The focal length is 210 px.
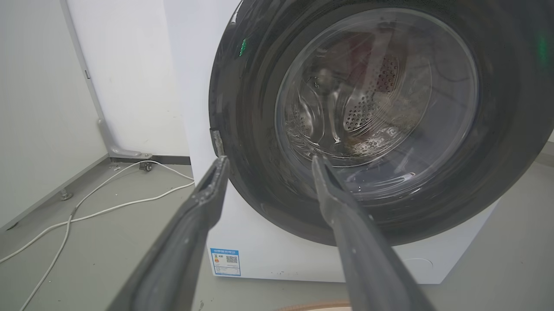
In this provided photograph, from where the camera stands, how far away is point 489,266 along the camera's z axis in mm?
604

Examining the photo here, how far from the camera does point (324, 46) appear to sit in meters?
0.314

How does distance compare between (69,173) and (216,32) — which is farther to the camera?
(69,173)

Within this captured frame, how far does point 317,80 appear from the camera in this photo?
355 mm

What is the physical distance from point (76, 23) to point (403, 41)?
1105mm

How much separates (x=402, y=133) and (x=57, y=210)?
122.2cm

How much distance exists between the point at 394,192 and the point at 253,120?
0.932ft

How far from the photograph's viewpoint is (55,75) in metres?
0.726

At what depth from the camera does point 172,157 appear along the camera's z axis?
1061 millimetres

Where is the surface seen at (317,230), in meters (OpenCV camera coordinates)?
(0.078, 0.159, 0.404)

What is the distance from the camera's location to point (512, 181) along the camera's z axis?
323mm

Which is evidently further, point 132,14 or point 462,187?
point 132,14

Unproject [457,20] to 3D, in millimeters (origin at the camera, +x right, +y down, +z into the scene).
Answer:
(222, -157, 249)

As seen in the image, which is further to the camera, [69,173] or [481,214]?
[69,173]

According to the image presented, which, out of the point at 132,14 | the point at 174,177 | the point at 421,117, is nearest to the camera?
the point at 421,117

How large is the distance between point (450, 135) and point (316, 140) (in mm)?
217

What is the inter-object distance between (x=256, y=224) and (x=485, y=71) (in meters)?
0.462

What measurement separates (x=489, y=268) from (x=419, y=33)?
2.494ft

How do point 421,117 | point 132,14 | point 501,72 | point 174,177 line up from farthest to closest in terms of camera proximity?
point 174,177 > point 132,14 > point 421,117 > point 501,72

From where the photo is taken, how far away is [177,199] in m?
0.873

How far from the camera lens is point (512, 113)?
0.281 metres

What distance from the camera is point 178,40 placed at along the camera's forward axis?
291 mm

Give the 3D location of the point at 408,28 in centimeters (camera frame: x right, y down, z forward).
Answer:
(17.8, -16.1, 27.9)
